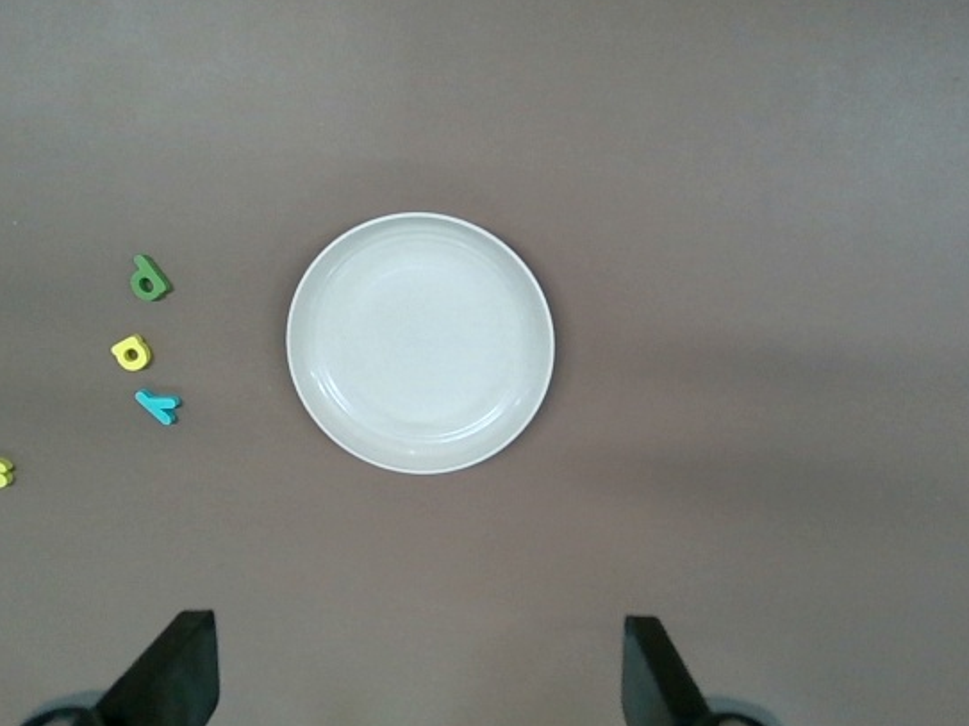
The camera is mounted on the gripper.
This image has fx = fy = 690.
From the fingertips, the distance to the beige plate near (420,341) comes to 38 centimetres.
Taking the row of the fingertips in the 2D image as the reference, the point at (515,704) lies below it.
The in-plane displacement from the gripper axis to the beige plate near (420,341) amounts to 3 centimetres left and 5 centimetres up.
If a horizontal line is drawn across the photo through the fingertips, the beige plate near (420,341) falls above it.
